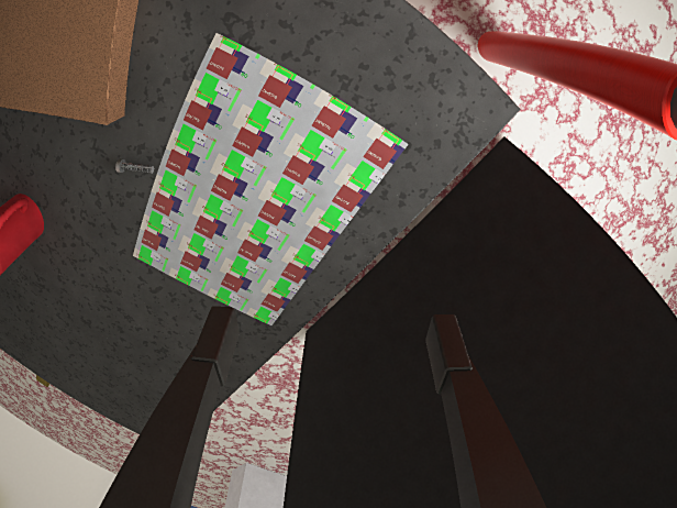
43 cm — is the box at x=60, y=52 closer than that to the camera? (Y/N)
Y
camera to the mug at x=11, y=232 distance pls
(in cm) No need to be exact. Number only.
33
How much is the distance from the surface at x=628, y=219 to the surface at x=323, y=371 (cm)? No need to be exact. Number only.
128
